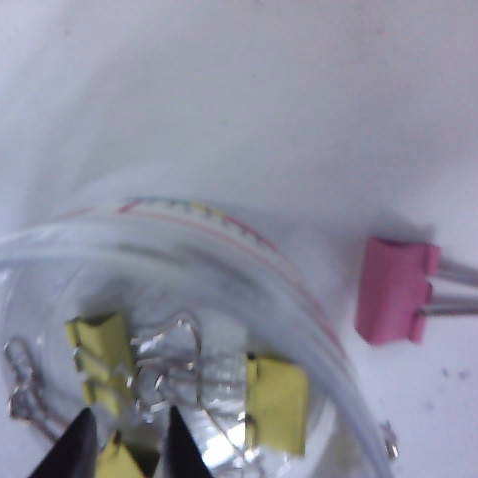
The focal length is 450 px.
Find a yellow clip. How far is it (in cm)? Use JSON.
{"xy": [277, 388], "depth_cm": 12.3}
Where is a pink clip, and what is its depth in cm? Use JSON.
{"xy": [394, 293], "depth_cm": 11.3}
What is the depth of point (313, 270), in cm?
12.5
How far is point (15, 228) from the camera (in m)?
0.134
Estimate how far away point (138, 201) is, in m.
0.128
